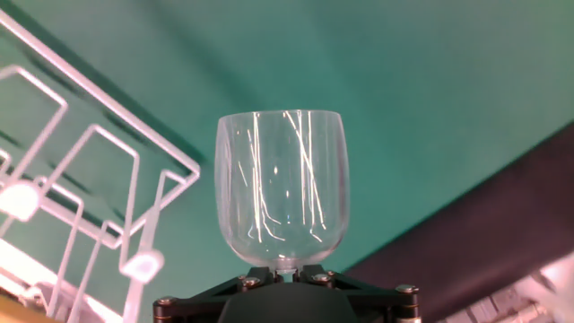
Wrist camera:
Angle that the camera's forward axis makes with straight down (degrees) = 32
